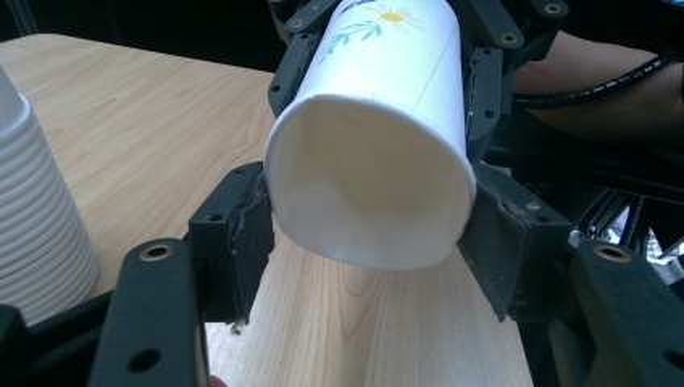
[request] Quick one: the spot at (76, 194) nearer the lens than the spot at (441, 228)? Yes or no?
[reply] no
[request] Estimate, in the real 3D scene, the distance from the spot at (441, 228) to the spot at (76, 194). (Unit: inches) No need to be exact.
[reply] Just about 10 inches.
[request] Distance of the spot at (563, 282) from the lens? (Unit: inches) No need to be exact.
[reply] 3 inches, roughly.
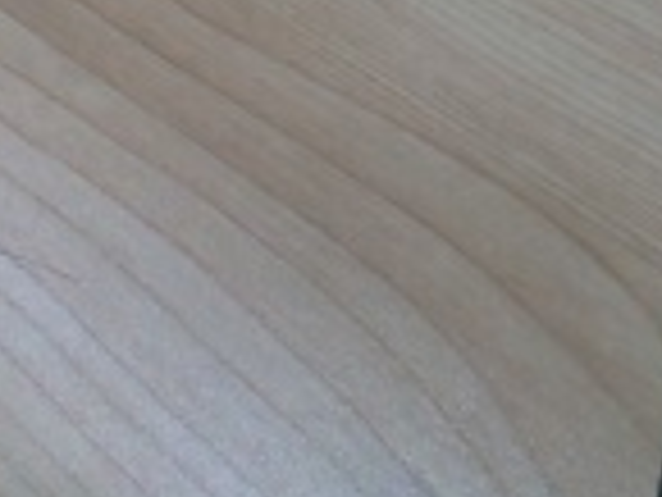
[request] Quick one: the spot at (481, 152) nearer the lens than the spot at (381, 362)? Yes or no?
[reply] no
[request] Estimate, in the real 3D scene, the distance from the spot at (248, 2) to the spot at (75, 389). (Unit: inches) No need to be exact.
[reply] Just about 3 inches.
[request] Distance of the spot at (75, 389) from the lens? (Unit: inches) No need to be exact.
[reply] 5 inches, roughly.
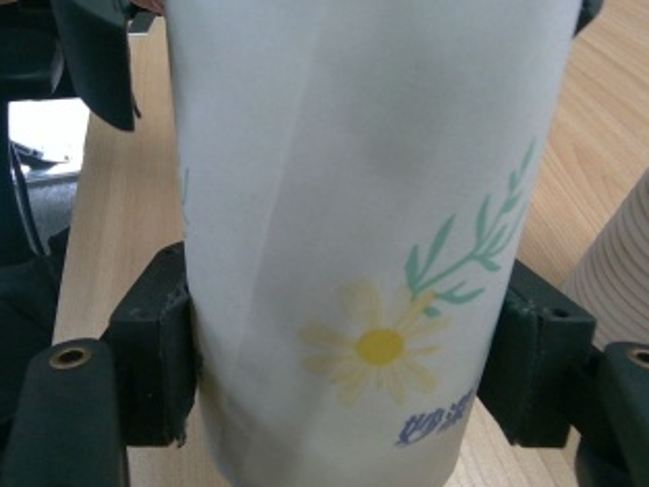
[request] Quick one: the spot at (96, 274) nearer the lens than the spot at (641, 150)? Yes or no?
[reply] yes
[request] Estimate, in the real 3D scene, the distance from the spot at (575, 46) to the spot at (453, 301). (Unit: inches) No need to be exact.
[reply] Just about 18 inches.
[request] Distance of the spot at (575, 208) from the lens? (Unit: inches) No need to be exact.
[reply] 11 inches, roughly.
